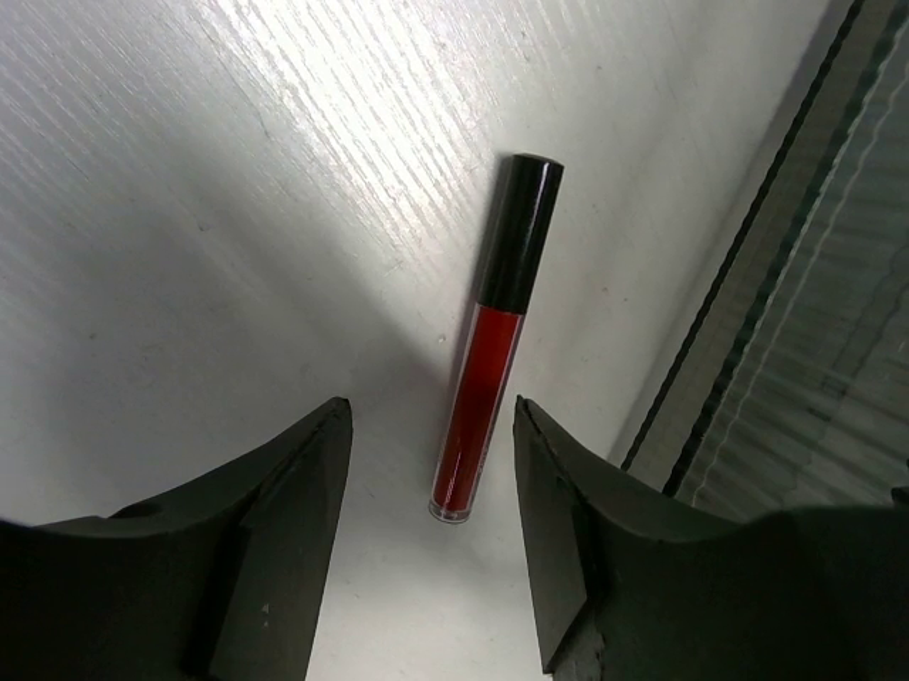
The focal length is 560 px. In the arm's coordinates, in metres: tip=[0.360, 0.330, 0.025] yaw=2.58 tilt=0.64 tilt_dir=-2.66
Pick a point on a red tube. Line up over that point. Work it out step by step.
Red tube: pixel (497, 329)
Going straight down, the gripper lands at: (422, 398)
Error right in the image ≈ 0.017 m
Error up in the image ≈ 0.022 m
Image right, in the arm's axes = (cos(yaw), sin(yaw)) = (cos(2.58), sin(2.58)) = (-0.846, 0.533)
Image up, in the arm's axes = (-sin(yaw), cos(yaw)) = (-0.533, -0.846)
Move = error right × image right + error up × image up = 0.017 × (-0.846, 0.533) + 0.022 × (-0.533, -0.846) = (-0.026, -0.010) m
Goal = tip + move = (0.360, 0.330) + (-0.026, -0.010) = (0.334, 0.320) m
Distance to move = √((-0.026)² + (-0.010)²) = 0.028 m
Lined up already (within 0.02 m)? 0.028 ≥ 0.02, so no
